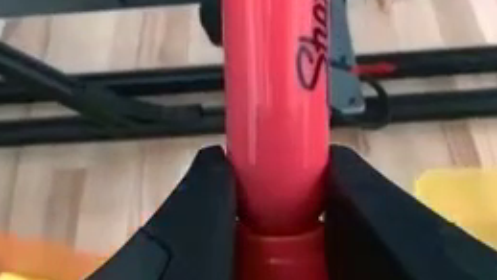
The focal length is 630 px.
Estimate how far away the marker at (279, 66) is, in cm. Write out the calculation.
Physical size ≈ 1.6 cm
Endpoints: (226, 67), (328, 66)
Size in the image = √((328 − 226)² + (67 − 66)²) = 102 px
Depth = focal length × physical size / size in the image = 630 × 1.6 / 102 = 9.9 cm
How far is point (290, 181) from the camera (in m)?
0.096
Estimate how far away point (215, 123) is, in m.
0.582
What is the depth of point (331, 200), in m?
0.095
